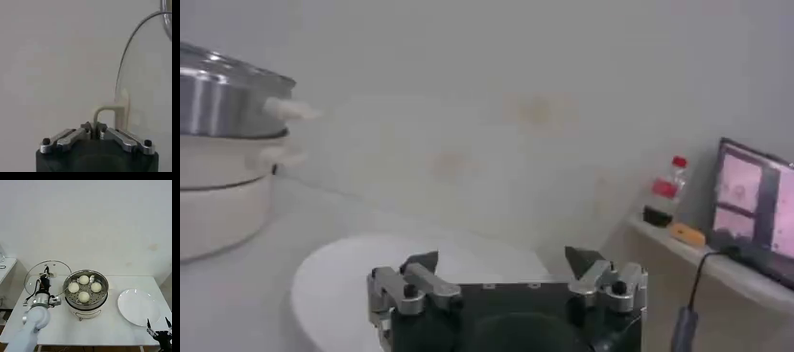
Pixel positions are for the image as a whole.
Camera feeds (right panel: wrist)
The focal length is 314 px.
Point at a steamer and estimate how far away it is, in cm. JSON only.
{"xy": [223, 153], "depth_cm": 33.1}
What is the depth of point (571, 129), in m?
0.715
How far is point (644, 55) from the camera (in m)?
0.693
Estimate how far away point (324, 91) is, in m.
0.657
